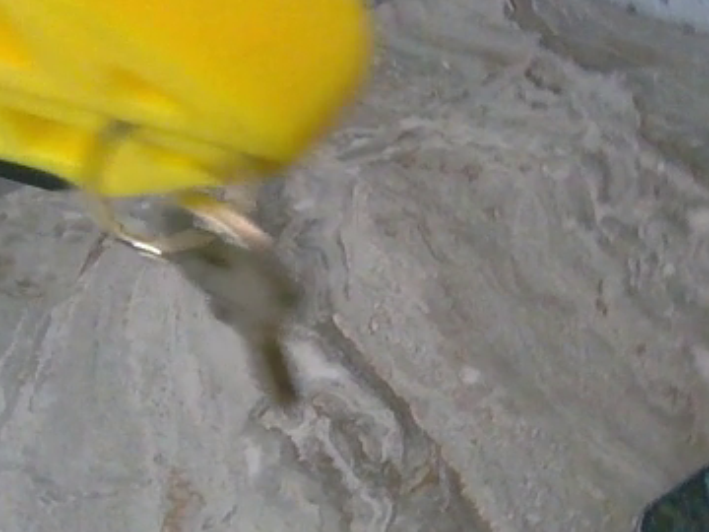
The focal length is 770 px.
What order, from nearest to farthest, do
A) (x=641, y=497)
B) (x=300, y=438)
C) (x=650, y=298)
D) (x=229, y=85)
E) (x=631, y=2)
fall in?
1. (x=229, y=85)
2. (x=641, y=497)
3. (x=300, y=438)
4. (x=650, y=298)
5. (x=631, y=2)

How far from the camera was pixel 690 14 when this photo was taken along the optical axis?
1.971 feet

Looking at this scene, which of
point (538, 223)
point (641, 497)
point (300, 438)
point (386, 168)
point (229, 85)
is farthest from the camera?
point (386, 168)

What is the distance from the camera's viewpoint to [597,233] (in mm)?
452

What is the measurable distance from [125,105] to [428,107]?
521mm

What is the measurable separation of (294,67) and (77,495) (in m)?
0.351

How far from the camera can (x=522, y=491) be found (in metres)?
0.338

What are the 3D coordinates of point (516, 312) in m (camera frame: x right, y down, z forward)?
(0.086, 0.025, 0.416)

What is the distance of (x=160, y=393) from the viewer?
1.333 feet

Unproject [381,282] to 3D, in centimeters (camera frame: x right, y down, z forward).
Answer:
(1.5, 1.0, 44.5)

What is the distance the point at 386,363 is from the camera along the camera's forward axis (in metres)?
0.402

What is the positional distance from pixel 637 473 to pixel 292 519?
0.154 m

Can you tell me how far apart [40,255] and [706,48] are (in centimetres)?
49.1

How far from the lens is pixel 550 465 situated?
1.134ft

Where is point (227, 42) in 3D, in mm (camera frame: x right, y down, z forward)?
(-10, -18, 62)

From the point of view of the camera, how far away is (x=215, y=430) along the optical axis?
1.258 feet

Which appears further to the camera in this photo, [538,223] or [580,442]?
[538,223]

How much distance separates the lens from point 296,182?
1.728ft

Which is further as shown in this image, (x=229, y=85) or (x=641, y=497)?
(x=641, y=497)

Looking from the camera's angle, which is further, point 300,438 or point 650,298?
point 650,298

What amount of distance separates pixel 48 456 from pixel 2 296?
0.142 m

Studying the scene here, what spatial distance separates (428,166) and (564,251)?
11.7cm

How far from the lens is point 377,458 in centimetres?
36.0
